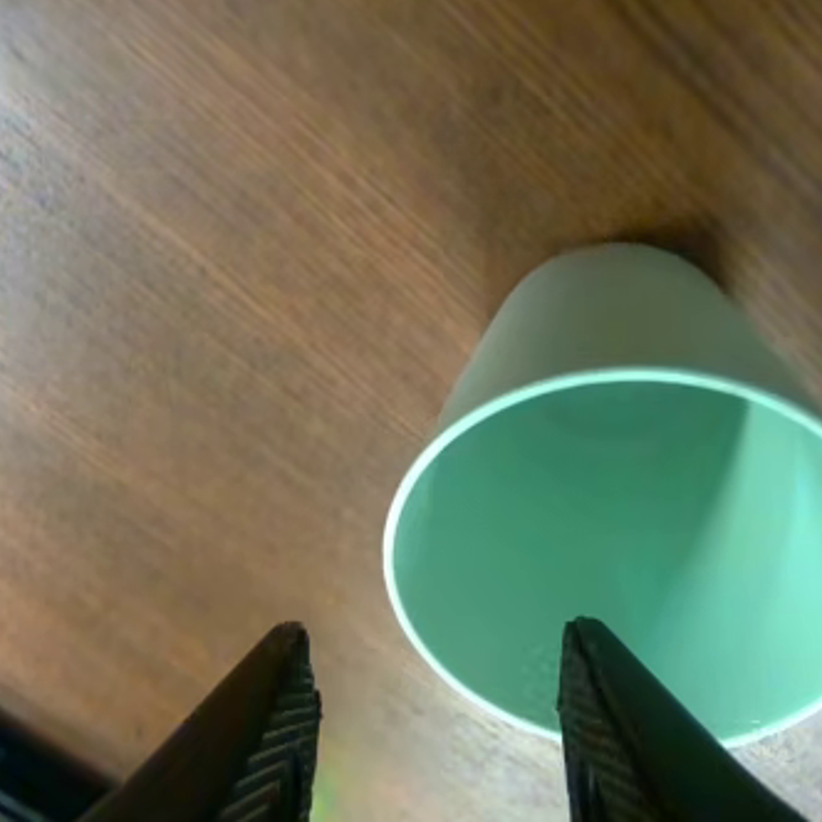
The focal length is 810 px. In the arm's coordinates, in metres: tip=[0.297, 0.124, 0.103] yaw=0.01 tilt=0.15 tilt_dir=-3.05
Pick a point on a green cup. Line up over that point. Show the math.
Green cup: at (637, 491)
Spot straight below the gripper: (513, 310)
Error right in the picture ≈ 0.032 m
Error up in the picture ≈ -0.032 m
Picture right, in the arm's axes = (cos(yaw), sin(yaw)) = (cos(0.01), sin(0.01)) = (1.000, 0.010)
Picture up, in the arm's axes = (-sin(yaw), cos(yaw)) = (-0.010, 1.000)
Move = error right · picture right + error up · picture up = 0.032 · (1.000, 0.010) + (-0.032) · (-0.010, 1.000) = (0.032, -0.032) m
Target = tip + move = (0.297, 0.124) + (0.032, -0.032) = (0.329, 0.092) m
Distance to move = √(0.032² + (-0.032)²) = 0.045 m
Lined up before moving (within 0.02 m)? 0.045 ≥ 0.02, so no
